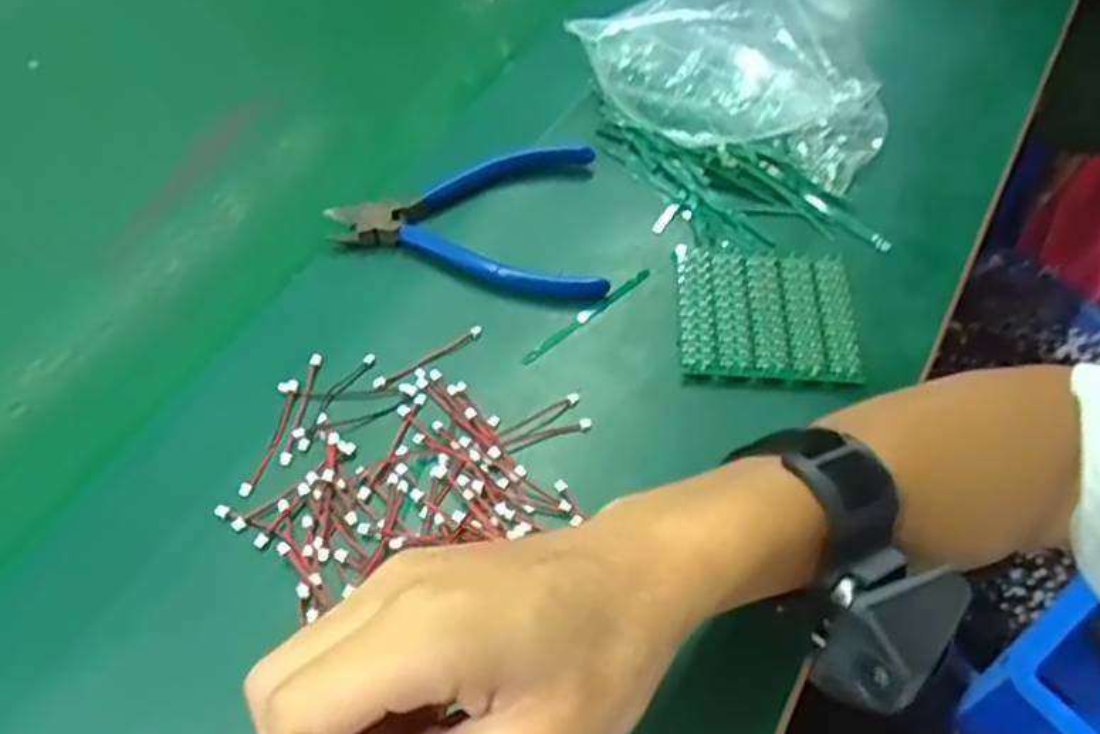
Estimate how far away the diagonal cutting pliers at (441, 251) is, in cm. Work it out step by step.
Opposite edges: (324, 214), (608, 292)
Real size across the line of sight ≈ 15.4 cm
Size in pixels = √((608 - 324)² + (292 - 214)²) = 295 px
Focal length ≈ 830 px
Depth = focal length × real size / size in pixels = 830 × 15.4 / 295 = 43.3 cm
